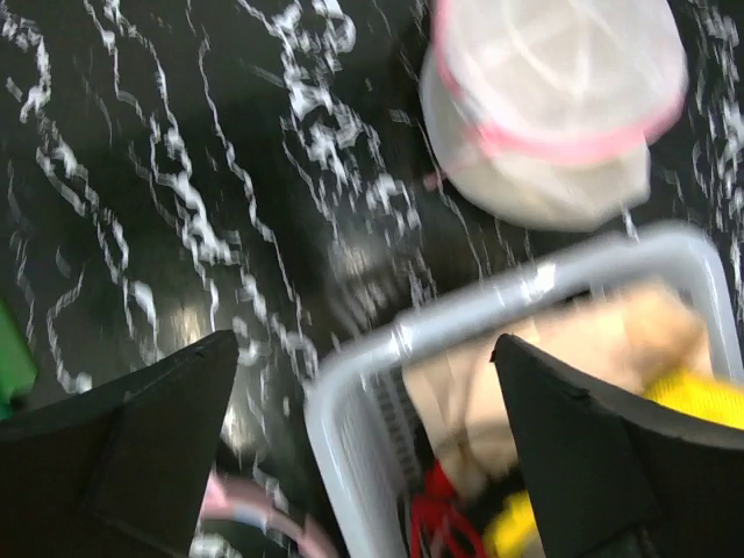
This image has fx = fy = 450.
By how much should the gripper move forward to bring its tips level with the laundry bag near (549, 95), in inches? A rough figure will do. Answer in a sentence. In the gripper's forward direction, the gap from the tips to the laundry bag near (549, 95) measures 6 inches.
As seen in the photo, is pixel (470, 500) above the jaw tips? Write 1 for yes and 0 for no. 0.
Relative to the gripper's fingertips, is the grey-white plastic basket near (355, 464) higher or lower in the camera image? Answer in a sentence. In the camera image, the grey-white plastic basket near (355, 464) appears lower than the gripper's fingertips.
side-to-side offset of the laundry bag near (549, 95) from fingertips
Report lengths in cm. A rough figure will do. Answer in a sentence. The off-center distance of the laundry bag near (549, 95) from the gripper centerline is 10 centimeters right.
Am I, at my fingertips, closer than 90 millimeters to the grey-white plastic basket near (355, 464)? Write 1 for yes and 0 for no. 0
